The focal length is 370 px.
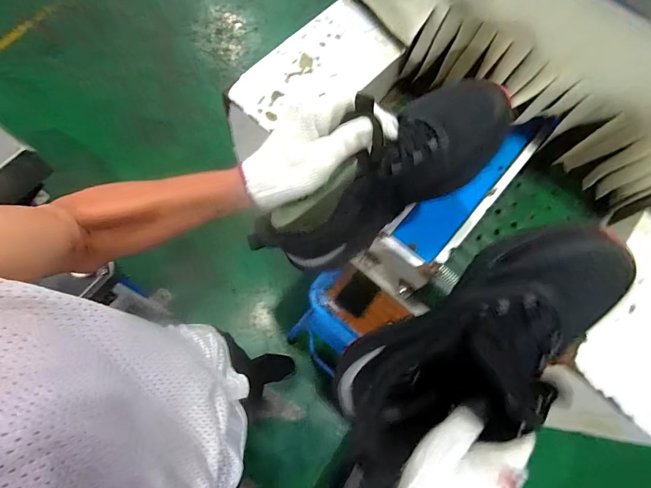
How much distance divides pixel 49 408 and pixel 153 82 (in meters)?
1.89

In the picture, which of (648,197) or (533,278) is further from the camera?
(648,197)

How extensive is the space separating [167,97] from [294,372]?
55.88 inches

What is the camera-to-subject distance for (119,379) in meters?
0.31

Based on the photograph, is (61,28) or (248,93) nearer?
(248,93)

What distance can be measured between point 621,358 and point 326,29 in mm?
621

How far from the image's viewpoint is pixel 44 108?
159.5cm

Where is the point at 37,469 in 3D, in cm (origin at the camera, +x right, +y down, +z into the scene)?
(-15.9, 12.4, 19.3)

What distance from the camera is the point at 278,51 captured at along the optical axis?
0.57 m

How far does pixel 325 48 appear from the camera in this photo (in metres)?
0.59

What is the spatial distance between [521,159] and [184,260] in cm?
124.0

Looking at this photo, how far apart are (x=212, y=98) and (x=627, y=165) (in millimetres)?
1680

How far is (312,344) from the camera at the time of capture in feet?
4.47

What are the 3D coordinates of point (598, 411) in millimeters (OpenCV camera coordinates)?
(345, 214, 482)

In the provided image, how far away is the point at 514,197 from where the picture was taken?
632mm

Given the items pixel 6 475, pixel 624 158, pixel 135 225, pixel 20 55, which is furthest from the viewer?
pixel 20 55

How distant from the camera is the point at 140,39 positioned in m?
1.72

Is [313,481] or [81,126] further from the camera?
[81,126]

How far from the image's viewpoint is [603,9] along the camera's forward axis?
0.44 m

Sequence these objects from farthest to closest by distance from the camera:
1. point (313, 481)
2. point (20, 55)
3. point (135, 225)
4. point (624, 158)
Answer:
1. point (20, 55)
2. point (313, 481)
3. point (624, 158)
4. point (135, 225)

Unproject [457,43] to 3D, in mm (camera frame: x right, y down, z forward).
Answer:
(205, -314, 593)

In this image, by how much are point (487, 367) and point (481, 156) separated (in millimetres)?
234

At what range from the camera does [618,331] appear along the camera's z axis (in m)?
0.47
